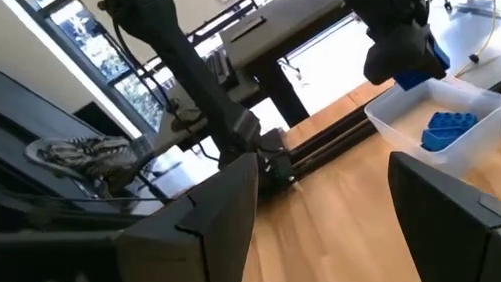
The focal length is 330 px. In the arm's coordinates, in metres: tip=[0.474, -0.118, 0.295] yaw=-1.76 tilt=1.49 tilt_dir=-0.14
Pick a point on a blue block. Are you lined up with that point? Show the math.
Blue block: at (437, 138)
Spot straight below the gripper: below the picture
Error right in the picture ≈ 0.086 m
Error up in the picture ≈ 0.315 m
Picture right, in the arm's axes = (cos(yaw), sin(yaw)) = (cos(-1.76), sin(-1.76)) = (-0.188, -0.982)
Picture up, in the arm's axes = (-sin(yaw), cos(yaw)) = (0.982, -0.188)
Move = error right × picture right + error up × picture up = 0.086 × (-0.188, -0.982) + 0.315 × (0.982, -0.188) = (0.293, -0.144) m
Target = tip + move = (0.474, -0.118) + (0.293, -0.144) = (0.767, -0.262) m
Length of the move = √(0.293² + (-0.144)²) = 0.326 m
Lined up (within 0.02 m)? 0.326 ≥ 0.02, so no
